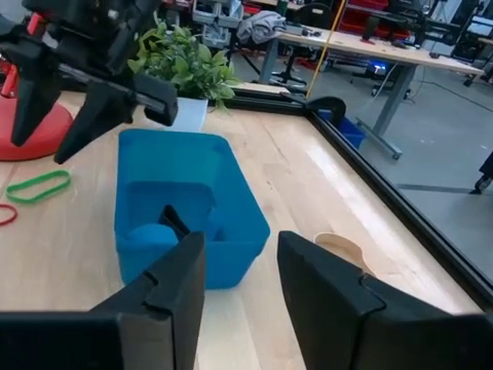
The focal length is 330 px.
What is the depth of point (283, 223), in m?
0.40
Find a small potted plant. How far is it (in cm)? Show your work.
Location: (176, 60)
Edge pixels: (156, 26), (207, 107)
Span in the image = sqrt((207 - 156)**2 + (107 - 26)**2) = 96 px
Real span ~ 13.2 cm
Distance = focal length * real span / span in the image = 330 * 13.2 / 96 = 45.4 cm
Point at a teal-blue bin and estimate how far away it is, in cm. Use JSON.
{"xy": [180, 173], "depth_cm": 42.2}
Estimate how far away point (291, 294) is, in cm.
9.2
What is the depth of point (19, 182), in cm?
37.5
